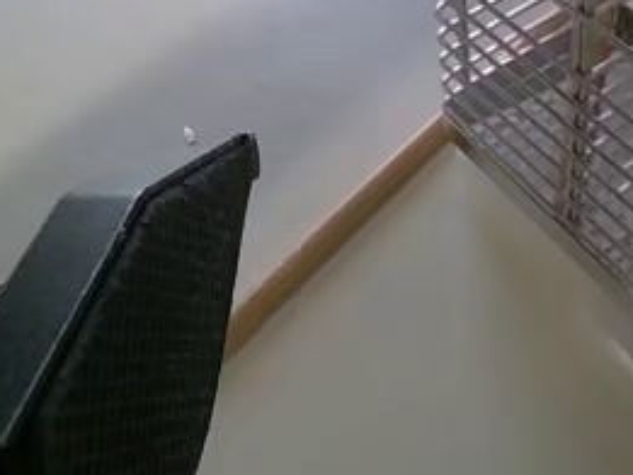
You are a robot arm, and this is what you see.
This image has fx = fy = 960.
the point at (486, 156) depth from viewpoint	34 cm
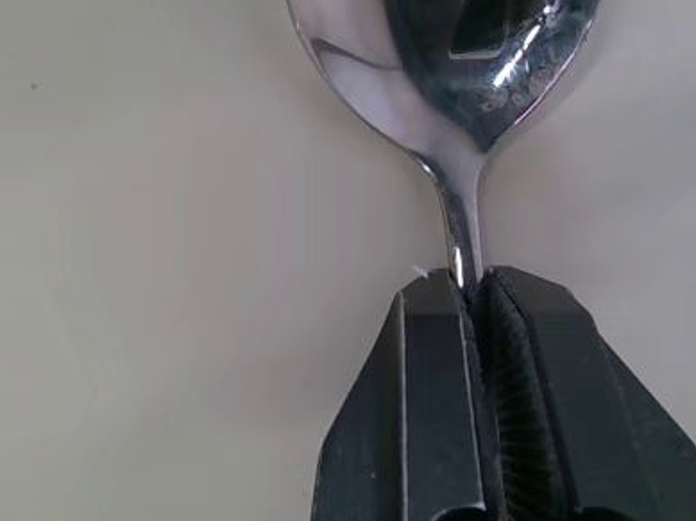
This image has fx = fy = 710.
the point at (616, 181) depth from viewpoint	11 cm
